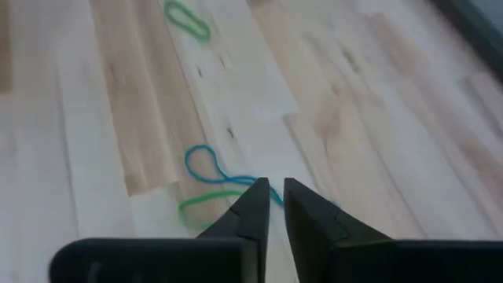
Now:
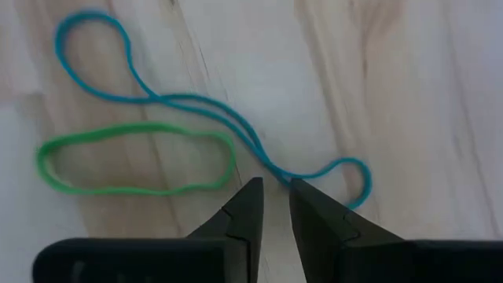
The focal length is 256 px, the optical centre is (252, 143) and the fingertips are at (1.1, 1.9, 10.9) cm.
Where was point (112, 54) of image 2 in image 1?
[208, 161]
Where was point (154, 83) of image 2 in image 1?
[227, 172]
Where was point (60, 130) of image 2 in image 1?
[185, 197]
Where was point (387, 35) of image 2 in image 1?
[336, 140]
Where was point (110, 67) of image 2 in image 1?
[207, 167]
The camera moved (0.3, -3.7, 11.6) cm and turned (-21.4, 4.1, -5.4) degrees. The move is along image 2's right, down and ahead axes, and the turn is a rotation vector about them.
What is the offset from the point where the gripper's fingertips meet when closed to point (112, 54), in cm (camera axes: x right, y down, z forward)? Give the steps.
In image 1: (208, 161)
Lens distortion: small
With the camera's turn undone = (208, 161) rotated by (21.4, -4.1, 5.4) degrees = (189, 57)
Shift in x = 189 − 112 = 77 px
Pixels from centre = 189 − 252 = -63 px
Depth = (focal length × move right − pixels from centre × move ahead) / shift = (256 × 0.3 − (-63) × 11.6) / 77 = (76.8 − (-730.8)) / 77 = 807.6 / 77 = 10.5 cm
Right of the camera = (x − centre x) × depth / focal length = (112 − 252) × 10.5 / 256 = -5.7 cm
Down from the camera = (y − centre y) × depth / focal length = (54 − 143) × 10.5 / 256 = -3.7 cm
Offset = (right, down, depth) − fingertips = (-5.7, -3.7, 10.5) − (1.1, 1.9, 10.9) = (-6.8, -5.6, -0.4) cm
Between the fingers? no
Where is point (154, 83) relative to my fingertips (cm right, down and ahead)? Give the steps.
In image 1: (227, 172)
Lens distortion: small
With the camera's turn undone = (227, 172) rotated by (21.4, -4.1, 5.4) degrees = (209, 71)
Shift in x = 209 − 154 = 55 px
Pixels from centre = 209 − 252 = -43 px
Depth = (focal length × move right − pixels from centre × move ahead) / shift = (256 × 0.3 − (-43) × 11.6) / 55 = (76.8 − (-498.8)) / 55 = 575.6 / 55 = 10.5 cm
Right of the camera = (x − centre x) × depth / focal length = (154 − 252) × 10.5 / 256 = -4.0 cm
Down from the camera = (y − centre y) × depth / focal length = (83 − 143) × 10.5 / 256 = -2.5 cm
Offset = (right, down, depth) − fingertips = (-4.0, -2.5, 10.5) − (1.1, 1.9, 10.9) = (-5.1, -4.4, -0.4) cm
Between the fingers? no
